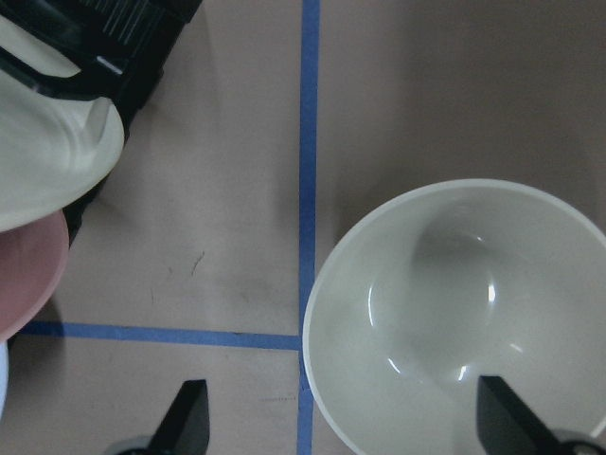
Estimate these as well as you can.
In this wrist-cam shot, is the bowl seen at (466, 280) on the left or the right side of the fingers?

right

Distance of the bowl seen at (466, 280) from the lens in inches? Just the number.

10.3

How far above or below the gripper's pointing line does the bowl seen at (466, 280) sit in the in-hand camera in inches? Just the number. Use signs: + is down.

-0.6

